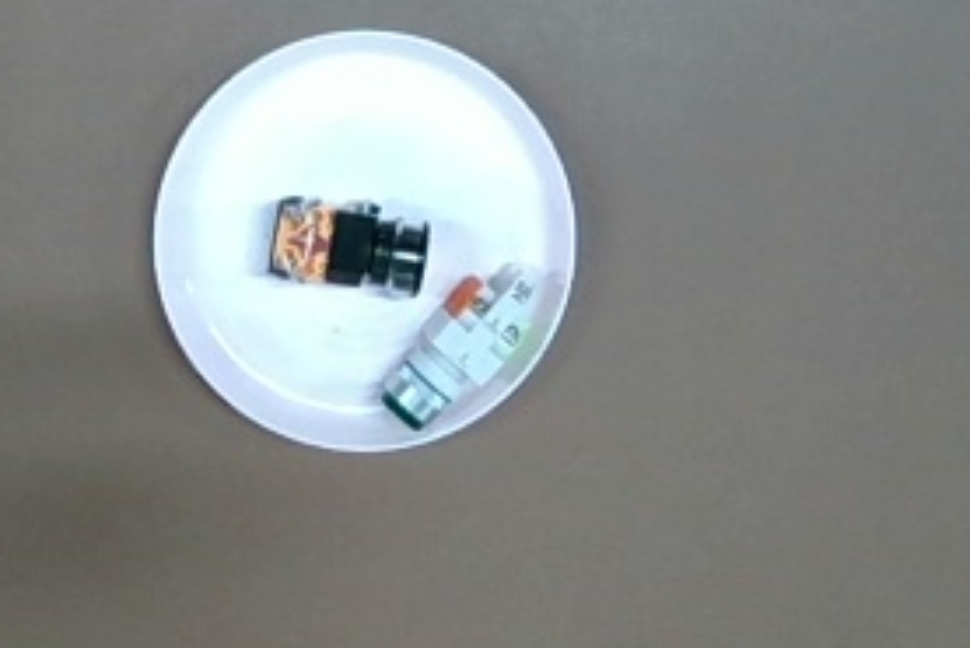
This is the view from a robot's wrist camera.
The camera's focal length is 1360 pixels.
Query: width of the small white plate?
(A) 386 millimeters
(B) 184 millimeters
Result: (B)
